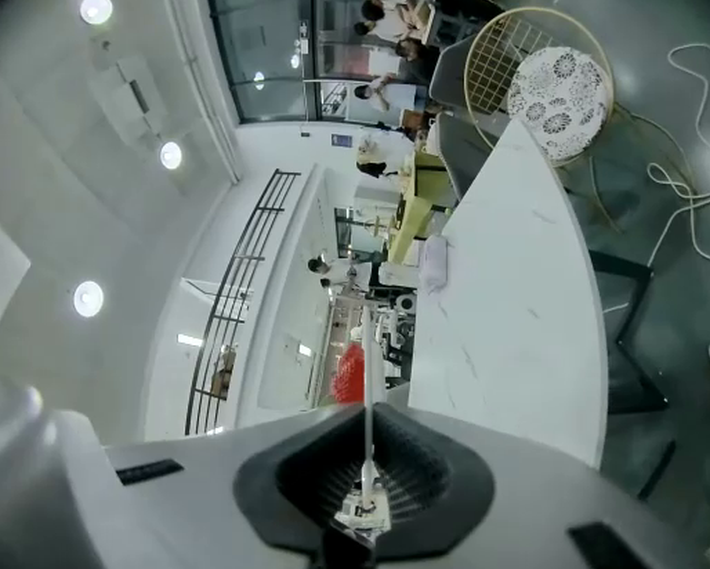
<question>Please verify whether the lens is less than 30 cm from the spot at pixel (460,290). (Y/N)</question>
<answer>N</answer>
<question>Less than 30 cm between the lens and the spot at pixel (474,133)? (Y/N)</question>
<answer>N</answer>
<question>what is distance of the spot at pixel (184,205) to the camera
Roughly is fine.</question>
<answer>419 cm</answer>
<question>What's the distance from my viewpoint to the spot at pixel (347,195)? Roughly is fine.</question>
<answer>593 cm</answer>
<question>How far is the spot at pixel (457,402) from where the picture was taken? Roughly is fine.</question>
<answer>40 cm</answer>
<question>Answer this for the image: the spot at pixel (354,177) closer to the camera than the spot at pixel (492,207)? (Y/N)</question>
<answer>N</answer>
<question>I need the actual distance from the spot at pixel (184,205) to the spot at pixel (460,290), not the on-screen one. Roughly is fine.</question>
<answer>604 cm</answer>
